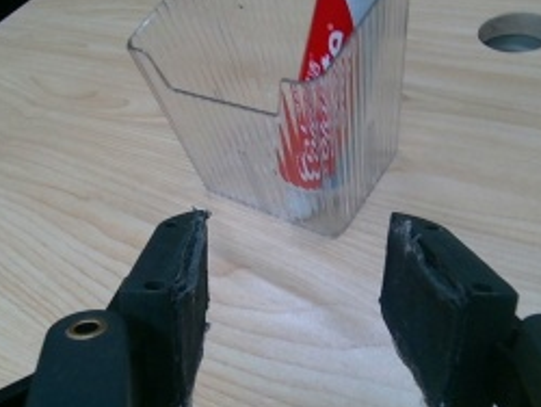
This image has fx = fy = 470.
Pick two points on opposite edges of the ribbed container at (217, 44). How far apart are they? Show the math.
Actual size ~ 12.4 cm
Opposite edges: (161, 104), (399, 104)
Apparent size = 399 - 161 = 238 px
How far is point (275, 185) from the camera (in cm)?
24.6
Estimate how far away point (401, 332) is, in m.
0.093
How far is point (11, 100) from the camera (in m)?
0.437
